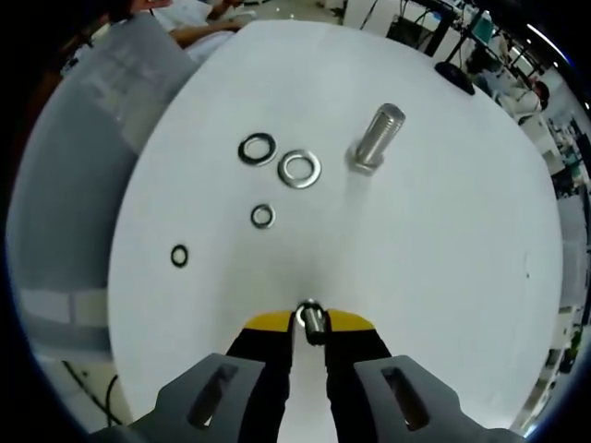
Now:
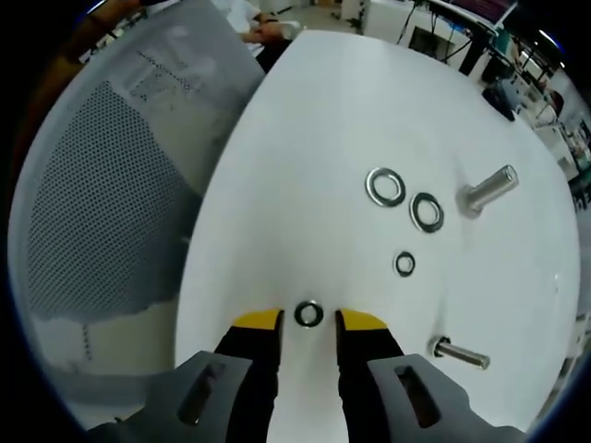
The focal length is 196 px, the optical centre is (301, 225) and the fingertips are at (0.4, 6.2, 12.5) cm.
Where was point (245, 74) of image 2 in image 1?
[179, 70]
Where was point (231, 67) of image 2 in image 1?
[167, 67]
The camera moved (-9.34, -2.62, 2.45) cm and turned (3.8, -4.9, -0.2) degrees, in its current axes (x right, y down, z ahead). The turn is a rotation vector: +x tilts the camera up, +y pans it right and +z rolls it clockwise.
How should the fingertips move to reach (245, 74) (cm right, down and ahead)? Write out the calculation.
In image 1: (179, 70)
Lens distortion: too large to triangulate
Depth ≈ 18.1 cm
Right of the camera ≈ -7.0 cm
Down from the camera ≈ -18.7 cm
From the fingertips = (right, down, depth) - fingertips = (-7.0, -18.7, 18.1) - (0.4, 6.2, 12.5) = (-7.4, -24.9, 5.6) cm
If I closed now, would that point be between the fingertips? no
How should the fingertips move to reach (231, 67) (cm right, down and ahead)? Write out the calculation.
In image 1: (167, 67)
Lens distortion: too large to triangulate
Depth ≈ 16.2 cm
Right of the camera ≈ -8.2 cm
Down from the camera ≈ -18.5 cm
From the fingertips = (right, down, depth) - fingertips = (-8.2, -18.5, 16.2) - (0.4, 6.2, 12.5) = (-8.6, -24.7, 3.7) cm
If I closed now, would that point be between the fingertips? no
